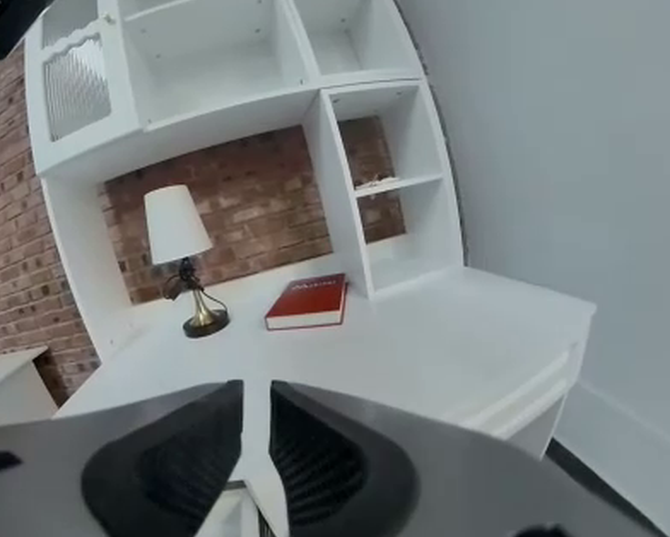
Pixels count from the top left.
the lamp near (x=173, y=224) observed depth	503 millimetres
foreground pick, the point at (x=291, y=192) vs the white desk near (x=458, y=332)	the white desk near (x=458, y=332)
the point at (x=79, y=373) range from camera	697 millimetres
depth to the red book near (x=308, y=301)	617 millimetres
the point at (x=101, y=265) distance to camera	539 millimetres
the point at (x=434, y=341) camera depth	444 millimetres
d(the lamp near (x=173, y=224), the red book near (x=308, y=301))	369 millimetres
